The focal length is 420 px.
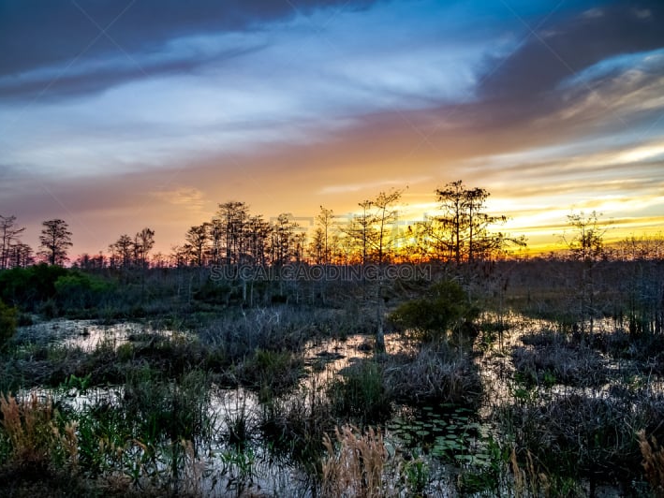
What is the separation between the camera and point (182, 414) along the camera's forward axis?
681cm

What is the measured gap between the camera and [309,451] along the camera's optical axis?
612 centimetres

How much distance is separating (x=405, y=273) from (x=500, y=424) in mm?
10988

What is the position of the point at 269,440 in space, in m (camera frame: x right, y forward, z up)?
(-1.02, 6.69, -3.11)

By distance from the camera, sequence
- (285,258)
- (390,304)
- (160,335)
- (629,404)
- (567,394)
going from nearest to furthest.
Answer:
1. (629,404)
2. (567,394)
3. (160,335)
4. (390,304)
5. (285,258)

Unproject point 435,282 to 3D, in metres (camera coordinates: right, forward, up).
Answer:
(3.40, 13.82, -1.11)

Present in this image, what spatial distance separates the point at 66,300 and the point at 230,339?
18.7m

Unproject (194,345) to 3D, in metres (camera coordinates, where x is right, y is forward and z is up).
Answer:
(-4.04, 12.06, -2.85)

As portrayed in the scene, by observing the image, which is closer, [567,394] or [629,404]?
[629,404]

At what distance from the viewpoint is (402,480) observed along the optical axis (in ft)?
16.5

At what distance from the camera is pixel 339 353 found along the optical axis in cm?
1349

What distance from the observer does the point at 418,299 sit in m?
13.6

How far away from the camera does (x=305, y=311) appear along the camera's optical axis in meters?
22.3

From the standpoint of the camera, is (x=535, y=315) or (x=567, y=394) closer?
(x=567, y=394)

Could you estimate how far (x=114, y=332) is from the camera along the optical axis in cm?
1606

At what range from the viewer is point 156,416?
6773 millimetres

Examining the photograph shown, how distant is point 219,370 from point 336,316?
9.40 metres

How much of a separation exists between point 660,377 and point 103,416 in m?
11.7

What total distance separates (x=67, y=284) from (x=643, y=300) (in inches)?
1272

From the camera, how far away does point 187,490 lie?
4803 millimetres

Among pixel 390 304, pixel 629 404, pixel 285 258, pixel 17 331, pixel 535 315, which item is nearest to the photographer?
pixel 629 404

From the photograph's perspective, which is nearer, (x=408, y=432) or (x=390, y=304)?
(x=408, y=432)

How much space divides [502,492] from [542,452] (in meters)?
1.20
